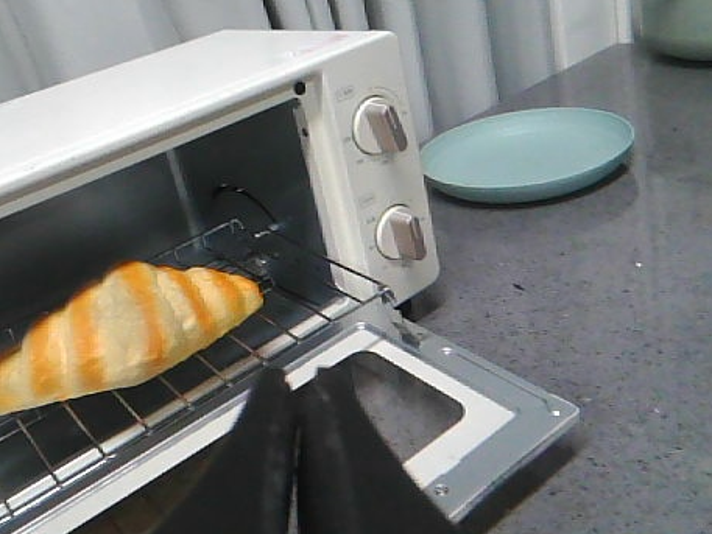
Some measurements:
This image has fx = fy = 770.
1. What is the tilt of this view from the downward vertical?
62°
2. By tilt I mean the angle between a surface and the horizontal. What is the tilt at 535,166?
0°
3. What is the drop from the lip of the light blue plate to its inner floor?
2 centimeters
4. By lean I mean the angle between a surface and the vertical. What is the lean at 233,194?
0°
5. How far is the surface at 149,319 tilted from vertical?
51°
